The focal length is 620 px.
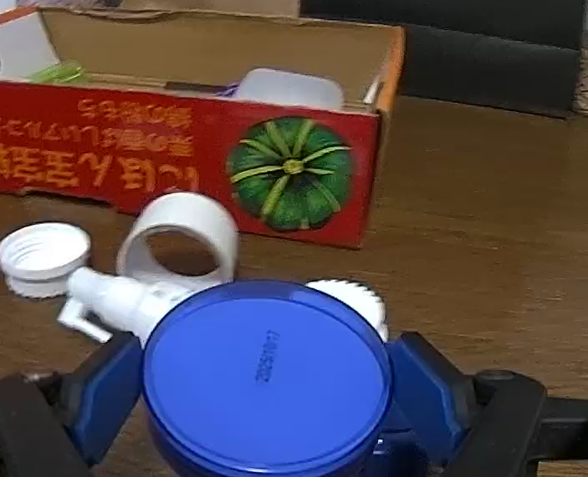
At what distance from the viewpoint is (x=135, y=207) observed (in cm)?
31.7

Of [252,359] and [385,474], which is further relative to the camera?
[385,474]

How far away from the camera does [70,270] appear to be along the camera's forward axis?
0.828ft

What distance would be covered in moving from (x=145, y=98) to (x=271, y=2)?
0.332 meters

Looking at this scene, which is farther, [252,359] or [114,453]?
[114,453]

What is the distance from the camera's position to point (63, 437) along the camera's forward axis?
7.6 cm

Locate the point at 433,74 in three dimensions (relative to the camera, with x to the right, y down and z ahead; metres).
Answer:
(0.125, -0.144, 0.532)

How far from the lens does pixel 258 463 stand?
12.2 centimetres

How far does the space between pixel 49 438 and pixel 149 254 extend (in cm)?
18.0

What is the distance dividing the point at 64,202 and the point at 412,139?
251 millimetres

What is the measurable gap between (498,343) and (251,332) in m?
0.137

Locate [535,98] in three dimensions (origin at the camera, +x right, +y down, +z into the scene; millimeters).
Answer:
(218, -122, 519)

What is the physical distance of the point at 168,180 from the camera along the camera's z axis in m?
0.304

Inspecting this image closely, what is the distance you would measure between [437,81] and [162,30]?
24.5 cm

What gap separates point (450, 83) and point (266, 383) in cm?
45.2

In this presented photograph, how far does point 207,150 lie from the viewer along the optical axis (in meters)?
0.290

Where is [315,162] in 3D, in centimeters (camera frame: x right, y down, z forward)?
(1.0, -3.5, 28.3)

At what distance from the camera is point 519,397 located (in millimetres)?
89

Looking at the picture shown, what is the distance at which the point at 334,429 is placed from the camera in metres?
0.130

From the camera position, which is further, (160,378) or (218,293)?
(218,293)

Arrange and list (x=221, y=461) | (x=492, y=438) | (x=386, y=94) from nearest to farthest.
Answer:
(x=492, y=438), (x=221, y=461), (x=386, y=94)

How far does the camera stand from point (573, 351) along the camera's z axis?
243mm

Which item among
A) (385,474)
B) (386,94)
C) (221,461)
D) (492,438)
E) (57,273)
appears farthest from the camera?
(386,94)
